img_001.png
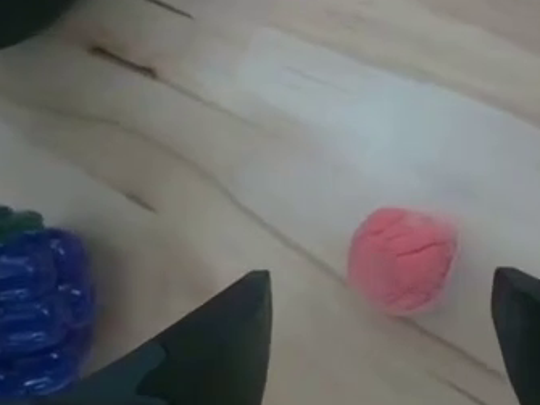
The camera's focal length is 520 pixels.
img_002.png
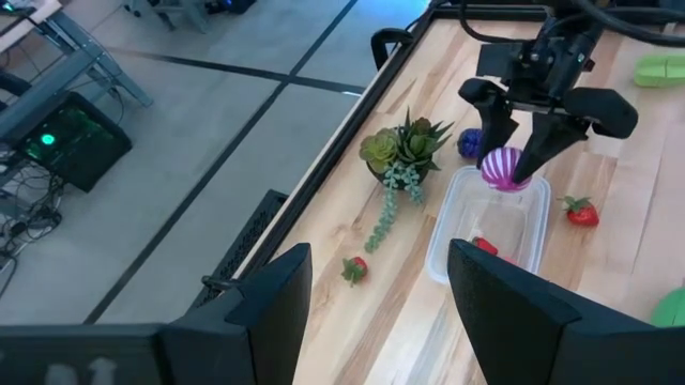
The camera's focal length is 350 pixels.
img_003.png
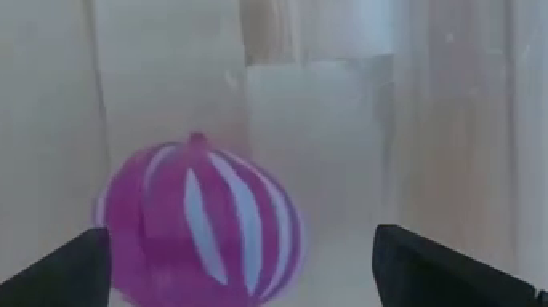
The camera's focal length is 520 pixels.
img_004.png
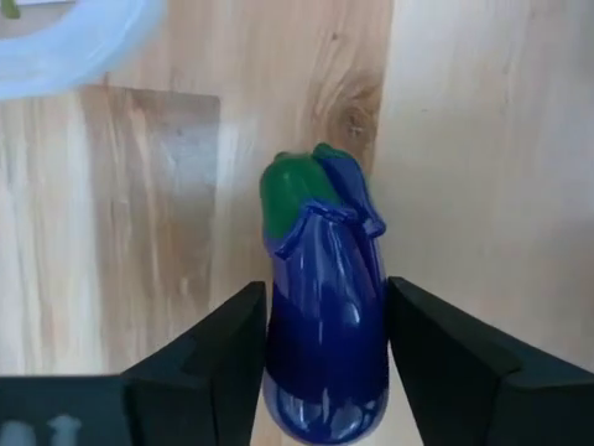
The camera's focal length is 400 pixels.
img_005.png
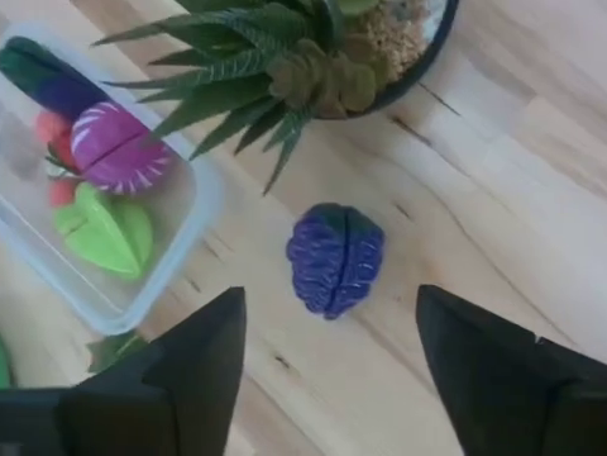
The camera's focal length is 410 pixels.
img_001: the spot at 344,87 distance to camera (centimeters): 14.6
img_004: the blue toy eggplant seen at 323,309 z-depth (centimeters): 9.0
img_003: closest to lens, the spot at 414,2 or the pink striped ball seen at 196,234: pink striped ball seen at 196,234
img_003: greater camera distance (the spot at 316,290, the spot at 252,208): spot at 316,290
